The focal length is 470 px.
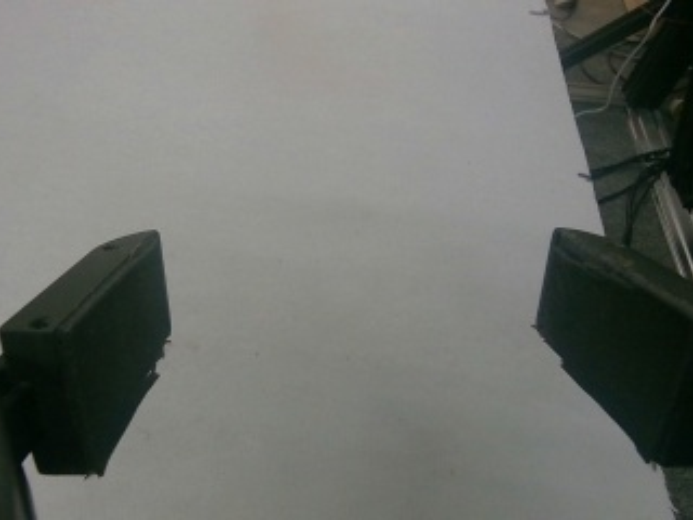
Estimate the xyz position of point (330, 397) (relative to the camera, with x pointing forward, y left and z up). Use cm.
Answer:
(13.8, 0.5, -4.0)

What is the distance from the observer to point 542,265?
6.65 inches

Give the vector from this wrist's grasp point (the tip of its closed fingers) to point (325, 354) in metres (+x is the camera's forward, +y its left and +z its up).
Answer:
(0.032, 0.009, -0.023)

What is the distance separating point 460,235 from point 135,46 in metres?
0.19

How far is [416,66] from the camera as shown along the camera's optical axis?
23.1 cm

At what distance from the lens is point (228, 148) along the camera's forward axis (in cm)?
19.3

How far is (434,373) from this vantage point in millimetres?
144

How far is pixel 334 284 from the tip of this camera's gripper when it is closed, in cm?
4.7

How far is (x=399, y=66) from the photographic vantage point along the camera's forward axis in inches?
9.07

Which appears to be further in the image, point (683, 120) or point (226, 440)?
point (683, 120)

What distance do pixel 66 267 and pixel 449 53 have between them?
20.0 cm

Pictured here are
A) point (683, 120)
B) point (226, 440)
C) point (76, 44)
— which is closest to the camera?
point (226, 440)

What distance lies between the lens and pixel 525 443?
134mm

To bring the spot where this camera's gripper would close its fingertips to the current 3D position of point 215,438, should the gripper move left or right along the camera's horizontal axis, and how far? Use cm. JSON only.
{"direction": "left", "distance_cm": 3.9}

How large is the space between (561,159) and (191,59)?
17.7 centimetres

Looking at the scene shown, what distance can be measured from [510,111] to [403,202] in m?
0.08

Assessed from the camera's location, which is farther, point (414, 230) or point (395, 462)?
point (414, 230)

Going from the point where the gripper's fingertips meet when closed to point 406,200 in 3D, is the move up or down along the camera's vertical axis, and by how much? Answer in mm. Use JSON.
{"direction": "up", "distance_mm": 29}

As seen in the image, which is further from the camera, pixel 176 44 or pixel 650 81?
pixel 650 81

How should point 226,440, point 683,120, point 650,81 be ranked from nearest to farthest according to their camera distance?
point 226,440 < point 683,120 < point 650,81

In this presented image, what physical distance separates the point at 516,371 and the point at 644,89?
4.033ft

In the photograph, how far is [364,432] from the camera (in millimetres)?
133

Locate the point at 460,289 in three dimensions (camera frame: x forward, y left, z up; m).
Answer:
(0.161, -0.038, -0.010)

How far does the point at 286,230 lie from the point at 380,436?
0.08m

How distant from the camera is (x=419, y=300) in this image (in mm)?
158

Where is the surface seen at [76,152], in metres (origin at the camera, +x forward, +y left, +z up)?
(0.187, 0.111, 0.044)

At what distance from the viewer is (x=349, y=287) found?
0.16 meters
